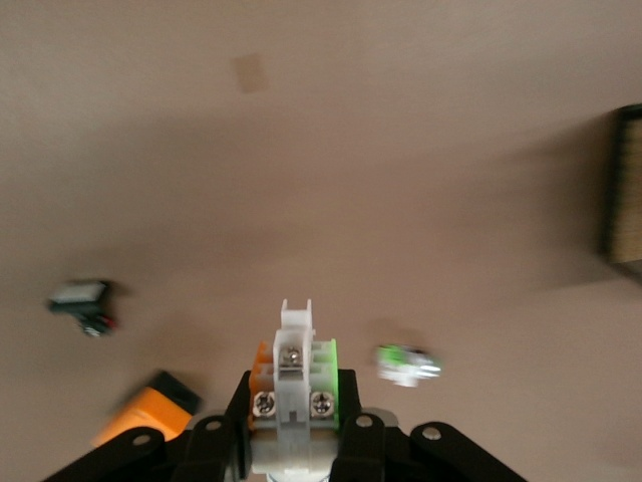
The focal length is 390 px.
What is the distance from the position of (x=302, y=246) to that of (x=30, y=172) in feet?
0.869

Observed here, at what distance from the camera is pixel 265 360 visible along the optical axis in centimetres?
14.7

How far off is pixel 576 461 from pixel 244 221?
583 millimetres

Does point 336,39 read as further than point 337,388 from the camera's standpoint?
Yes

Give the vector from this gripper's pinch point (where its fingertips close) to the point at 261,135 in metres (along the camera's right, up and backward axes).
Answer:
(-0.047, 0.163, -0.191)

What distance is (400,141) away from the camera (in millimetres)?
363

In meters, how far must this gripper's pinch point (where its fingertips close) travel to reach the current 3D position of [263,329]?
0.287

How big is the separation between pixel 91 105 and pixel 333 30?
0.220 m

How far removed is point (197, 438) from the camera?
10.9 cm

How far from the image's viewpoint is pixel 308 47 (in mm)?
328

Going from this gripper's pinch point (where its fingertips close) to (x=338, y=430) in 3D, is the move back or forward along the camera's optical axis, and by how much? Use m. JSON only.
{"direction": "back", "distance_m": 0.033}

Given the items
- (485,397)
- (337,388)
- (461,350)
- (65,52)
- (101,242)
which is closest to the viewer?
(337,388)

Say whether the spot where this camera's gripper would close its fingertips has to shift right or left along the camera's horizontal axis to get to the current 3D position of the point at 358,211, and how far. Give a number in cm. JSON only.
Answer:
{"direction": "right", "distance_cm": 4.5}

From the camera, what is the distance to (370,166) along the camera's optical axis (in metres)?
0.372

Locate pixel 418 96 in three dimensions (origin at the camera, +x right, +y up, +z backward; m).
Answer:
(0.085, 0.133, -0.348)

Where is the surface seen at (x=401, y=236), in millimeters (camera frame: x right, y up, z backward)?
(80, 9, -403)

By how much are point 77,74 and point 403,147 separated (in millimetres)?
292

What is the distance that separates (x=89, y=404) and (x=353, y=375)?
0.466 m

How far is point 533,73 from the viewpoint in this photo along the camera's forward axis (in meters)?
0.344

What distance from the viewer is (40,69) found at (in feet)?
1.069

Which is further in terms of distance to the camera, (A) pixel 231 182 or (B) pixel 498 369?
(B) pixel 498 369

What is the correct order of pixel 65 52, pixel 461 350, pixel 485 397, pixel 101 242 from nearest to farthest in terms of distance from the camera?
pixel 65 52, pixel 101 242, pixel 461 350, pixel 485 397

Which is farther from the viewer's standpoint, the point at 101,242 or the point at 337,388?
the point at 101,242

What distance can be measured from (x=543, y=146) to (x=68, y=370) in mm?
573

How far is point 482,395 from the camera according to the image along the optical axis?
1.638 ft

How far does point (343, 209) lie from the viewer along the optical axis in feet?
1.274

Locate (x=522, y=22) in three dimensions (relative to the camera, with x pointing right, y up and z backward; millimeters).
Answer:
(168, 189, -327)
